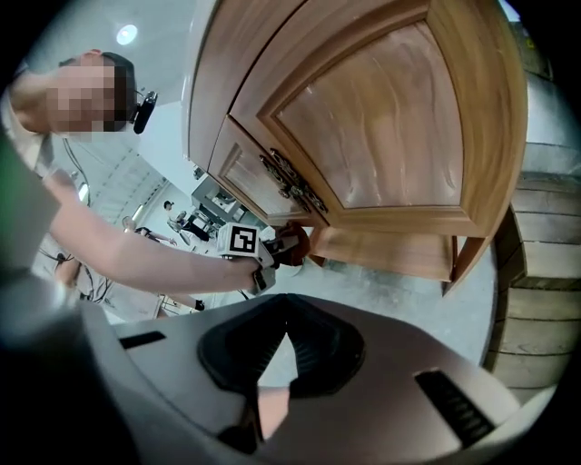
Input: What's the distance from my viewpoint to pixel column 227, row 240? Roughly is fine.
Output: 10 inches or so.
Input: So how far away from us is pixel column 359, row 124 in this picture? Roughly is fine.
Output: Depth: 4 inches.
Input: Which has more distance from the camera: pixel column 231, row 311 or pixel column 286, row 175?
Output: That's pixel column 286, row 175.
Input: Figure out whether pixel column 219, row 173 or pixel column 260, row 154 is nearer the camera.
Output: Pixel column 260, row 154, I think.
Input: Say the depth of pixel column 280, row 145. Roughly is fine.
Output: Pixel column 280, row 145 sits about 7 inches away.
